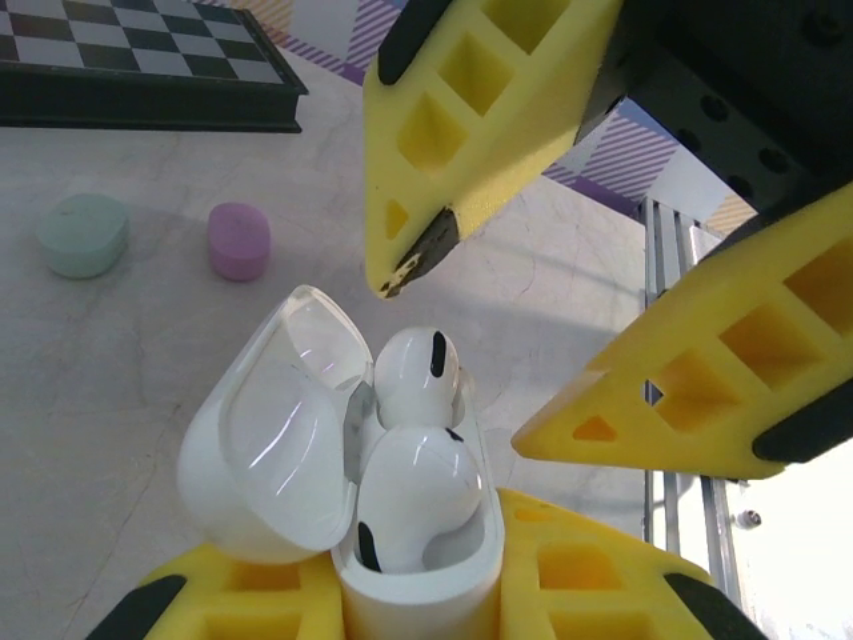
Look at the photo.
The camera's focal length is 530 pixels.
**Question:** Give your best guess for how wide the lilac case at <240, 240> is.
**Answer:** 39 millimetres.

**Question:** If I'm looking through this camera, how far away is the mint case at <81, 235>?
**Answer:** 307 millimetres.

**Question:** For this photo, is the white charging case at <415, 587> or the lilac case at <240, 240> closer to the camera?
**Answer:** The white charging case.

